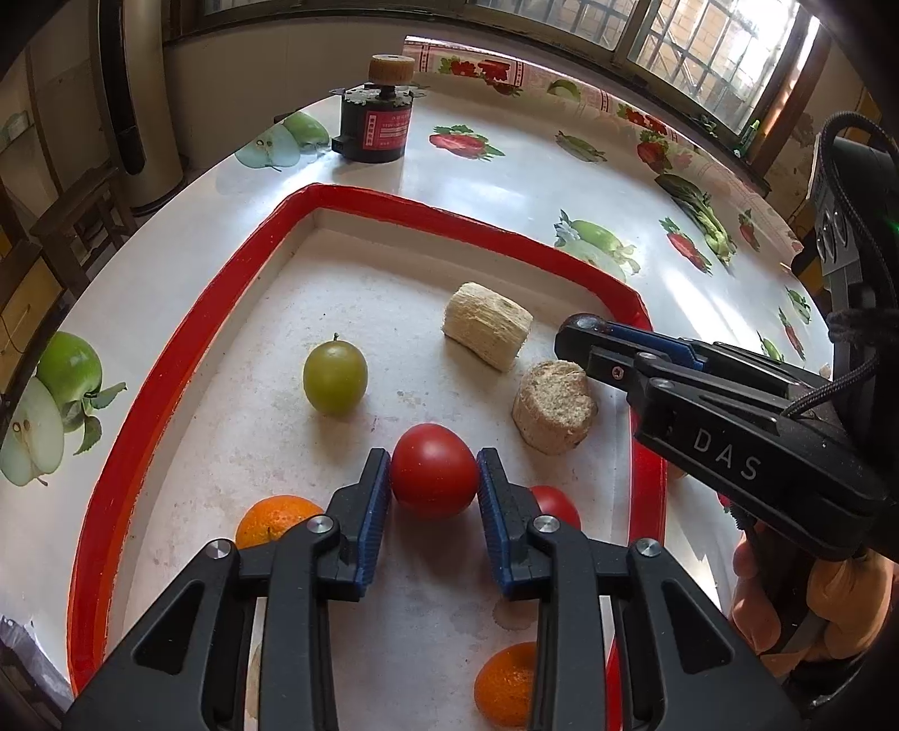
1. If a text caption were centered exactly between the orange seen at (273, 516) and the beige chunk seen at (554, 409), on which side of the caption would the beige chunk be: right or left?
right
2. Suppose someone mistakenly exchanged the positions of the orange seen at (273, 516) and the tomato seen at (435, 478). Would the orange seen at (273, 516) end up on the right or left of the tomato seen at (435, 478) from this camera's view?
right
